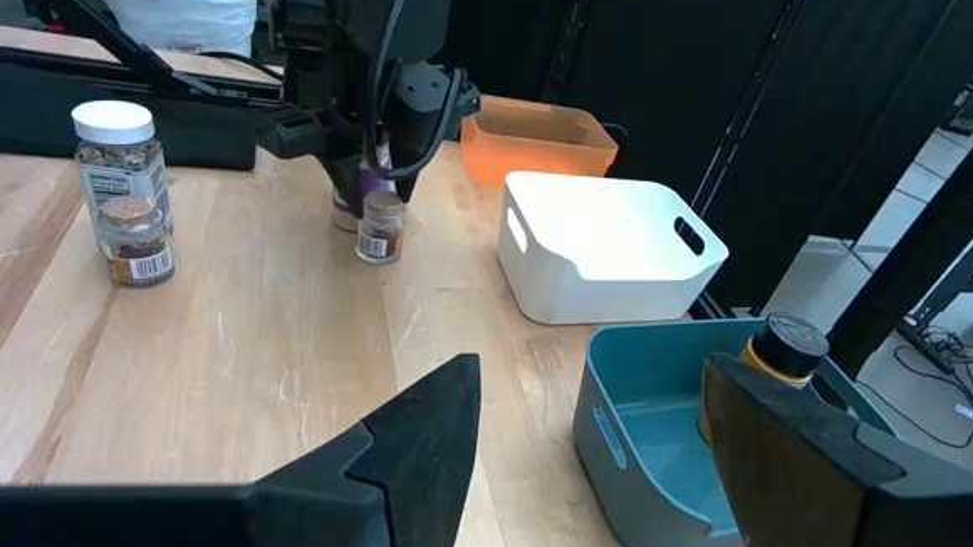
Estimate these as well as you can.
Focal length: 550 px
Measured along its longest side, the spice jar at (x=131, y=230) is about 62 mm.
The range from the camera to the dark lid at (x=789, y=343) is 358 mm.
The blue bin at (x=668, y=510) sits 288 mm from the camera.
